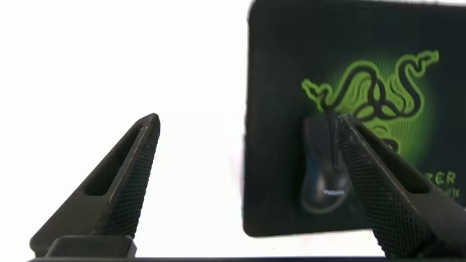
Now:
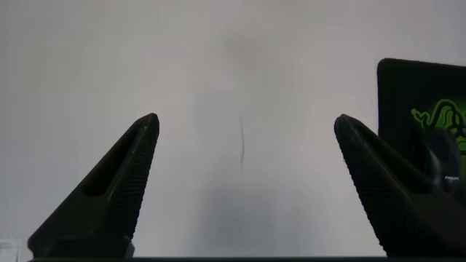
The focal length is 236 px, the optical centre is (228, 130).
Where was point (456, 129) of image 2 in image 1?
[371, 109]
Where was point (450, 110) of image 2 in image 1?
[367, 79]
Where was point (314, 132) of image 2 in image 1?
hidden
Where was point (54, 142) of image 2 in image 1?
out of view
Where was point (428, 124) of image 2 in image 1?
[328, 103]
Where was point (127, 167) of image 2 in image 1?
on the gripper
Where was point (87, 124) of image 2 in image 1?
out of view
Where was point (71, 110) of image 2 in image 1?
out of view
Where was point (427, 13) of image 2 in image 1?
out of view
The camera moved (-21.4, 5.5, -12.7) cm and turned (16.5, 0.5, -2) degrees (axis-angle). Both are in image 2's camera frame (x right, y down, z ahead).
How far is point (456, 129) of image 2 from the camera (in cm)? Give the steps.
Match in image 1: (371, 109)
Lens distortion: small
Corrected for the turn = (371, 109) rotated by (-16.5, -0.5, 2) degrees = (370, 183)
Parallax in x = 370 - 456 = -86 px
Pixels from centre = 370 - 228 = 142 px
Depth = (focal length × move right - pixels from centre × move ahead) / parallax = (236 × (-21.4) - 142 × (-12.7)) / (-86) = (-5050.4 - (-1803.4)) / (-86) = -3247 / (-86) = 37.8 cm
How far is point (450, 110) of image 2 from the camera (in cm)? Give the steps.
Match in image 1: (367, 79)
Lens distortion: small
Corrected for the turn = (367, 79) rotated by (-16.5, -0.5, 2) degrees = (362, 153)
Parallax in x = 362 - 450 = -88 px
Pixels from centre = 362 - 228 = 134 px
Depth = (focal length × move right - pixels from centre × move ahead) / parallax = (236 × (-21.4) - 134 × (-12.7)) / (-88) = (-5050.4 - (-1701.8)) / (-88) = -3348.6 / (-88) = 38.1 cm
